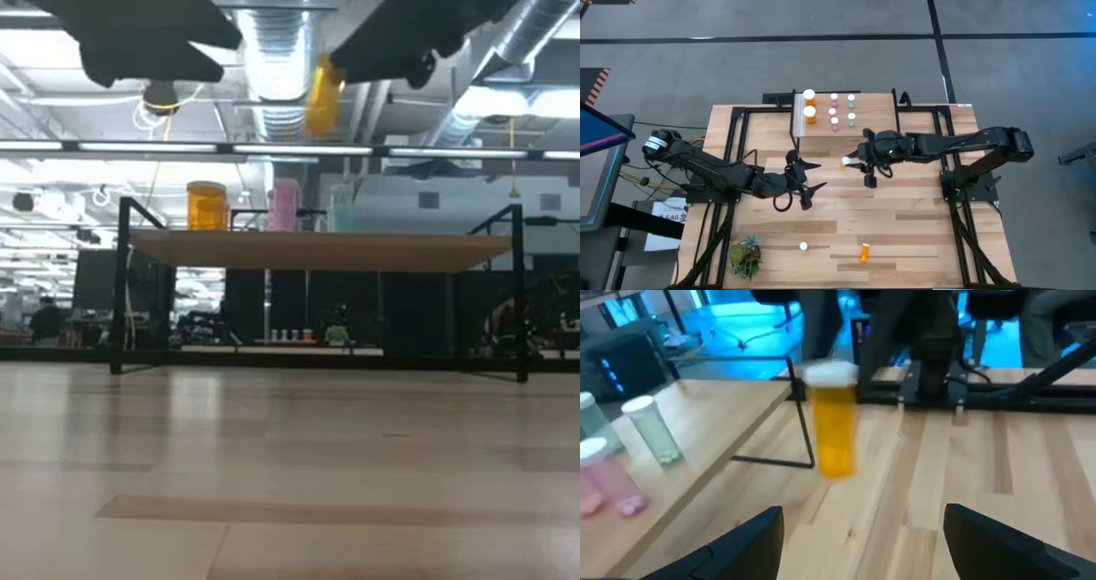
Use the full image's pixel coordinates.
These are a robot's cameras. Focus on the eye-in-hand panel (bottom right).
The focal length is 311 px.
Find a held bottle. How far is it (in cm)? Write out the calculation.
Pixel: (834, 424)
Edge pixels: (829, 360), (829, 478)
Size in the image = 478 − 360 = 118 px
Real size ≈ 6.4 cm
Distance from the camera = focal length × real size ÷ size in the image = 311 × 6.4 ÷ 118 = 16.9 cm
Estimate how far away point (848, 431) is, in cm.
16.8
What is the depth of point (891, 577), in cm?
33.4
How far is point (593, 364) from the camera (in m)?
2.789
